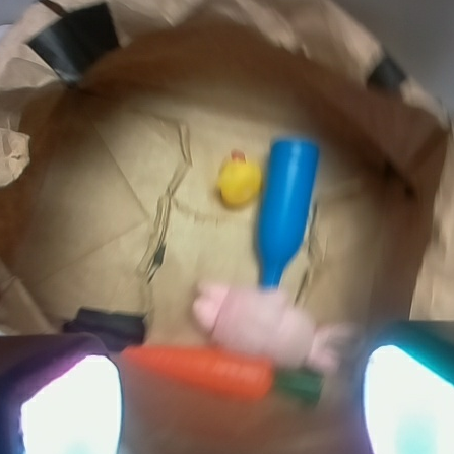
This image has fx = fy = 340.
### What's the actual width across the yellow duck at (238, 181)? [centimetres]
3.0 centimetres

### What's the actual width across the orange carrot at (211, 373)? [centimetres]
2.4 centimetres

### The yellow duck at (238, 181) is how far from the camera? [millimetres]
219 millimetres

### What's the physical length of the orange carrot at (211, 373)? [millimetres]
92 millimetres

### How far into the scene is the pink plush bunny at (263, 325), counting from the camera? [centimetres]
19.1 centimetres

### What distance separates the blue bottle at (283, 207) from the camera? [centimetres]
21.2 centimetres

